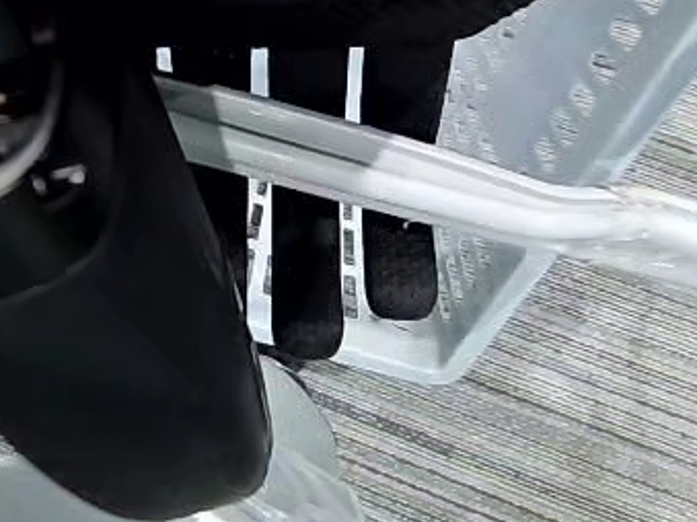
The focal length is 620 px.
Q1. If you measured from the camera, would the point at (426,516) or the point at (138,286) be closer?
A1. point at (138,286)

Q2. If you measured from the camera, would the point at (338,377) or the point at (677,255) be closer?
A2. point at (677,255)

Q3. If you measured from the camera, would the point at (249,481) or the point at (387,457) be closer?
A3. point at (249,481)

Q4. Give the depth of the point at (531,336) relative to the camera. Report lengths in cm. Just the number.
A4. 57.0

Q5. Give the 3D distance separating the point at (531,336) and the point at (426,516). Report lengths in cm. Just the number.
A5. 17.8

Q6. how far between the point at (677,255) and the point at (338,377)
Report lengths in cm. Just the number.
A6. 45.2

